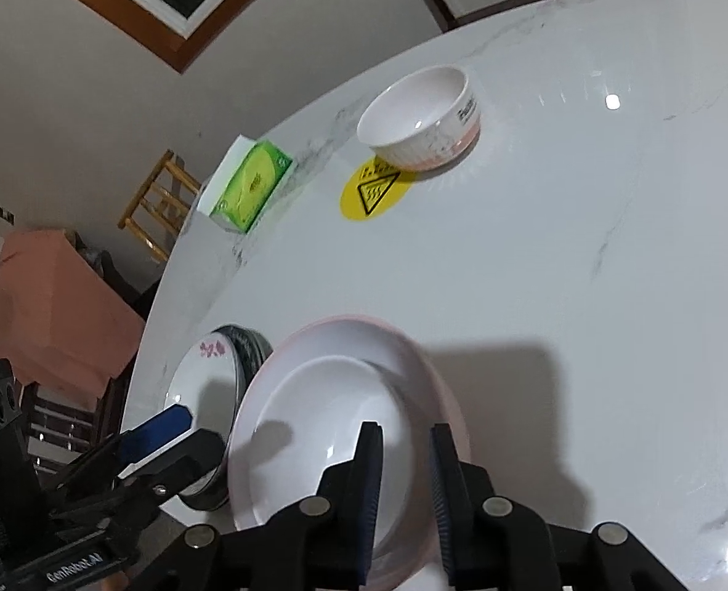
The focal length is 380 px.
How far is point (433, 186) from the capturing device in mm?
330

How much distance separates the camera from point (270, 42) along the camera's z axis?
1.01 m

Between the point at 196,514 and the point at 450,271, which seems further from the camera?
the point at 196,514

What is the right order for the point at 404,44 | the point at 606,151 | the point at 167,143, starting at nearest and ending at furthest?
the point at 606,151 → the point at 404,44 → the point at 167,143

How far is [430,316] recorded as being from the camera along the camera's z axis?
26.9cm

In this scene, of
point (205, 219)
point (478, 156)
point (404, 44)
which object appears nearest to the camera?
point (478, 156)

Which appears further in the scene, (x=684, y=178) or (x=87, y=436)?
(x=87, y=436)

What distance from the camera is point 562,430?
0.582ft

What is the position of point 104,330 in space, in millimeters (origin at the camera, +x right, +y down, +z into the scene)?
(-1642, 170, 1970)

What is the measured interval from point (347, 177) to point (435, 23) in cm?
85.9

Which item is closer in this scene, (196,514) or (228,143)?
(196,514)

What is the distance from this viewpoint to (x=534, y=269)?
0.759ft

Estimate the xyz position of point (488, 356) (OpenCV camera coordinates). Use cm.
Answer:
(7.8, 3.8, 22.7)

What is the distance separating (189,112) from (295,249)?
1.24 m

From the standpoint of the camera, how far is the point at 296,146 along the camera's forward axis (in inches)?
22.92

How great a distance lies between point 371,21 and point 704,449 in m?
1.23

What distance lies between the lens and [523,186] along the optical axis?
26.7 centimetres

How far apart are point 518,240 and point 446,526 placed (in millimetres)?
220

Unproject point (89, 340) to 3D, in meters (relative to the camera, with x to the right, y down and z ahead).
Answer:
(-1.712, 0.225, 1.885)

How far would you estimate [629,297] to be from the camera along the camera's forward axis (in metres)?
0.18

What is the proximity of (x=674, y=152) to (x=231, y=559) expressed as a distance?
1.077 feet

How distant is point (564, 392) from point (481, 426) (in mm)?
54

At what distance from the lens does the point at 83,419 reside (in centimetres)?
218.8
